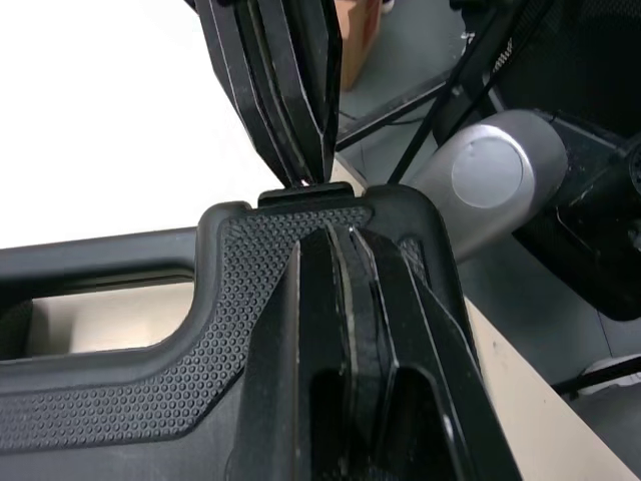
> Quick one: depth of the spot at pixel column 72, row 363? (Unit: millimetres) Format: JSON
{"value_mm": 97}
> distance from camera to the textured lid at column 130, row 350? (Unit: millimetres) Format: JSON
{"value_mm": 98}
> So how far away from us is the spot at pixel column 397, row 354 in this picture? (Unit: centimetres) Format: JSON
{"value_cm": 5.7}
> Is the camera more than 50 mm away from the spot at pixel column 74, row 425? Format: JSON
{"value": true}
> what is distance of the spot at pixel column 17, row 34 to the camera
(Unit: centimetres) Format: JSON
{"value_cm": 27.3}
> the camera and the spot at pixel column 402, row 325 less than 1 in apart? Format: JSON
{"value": false}
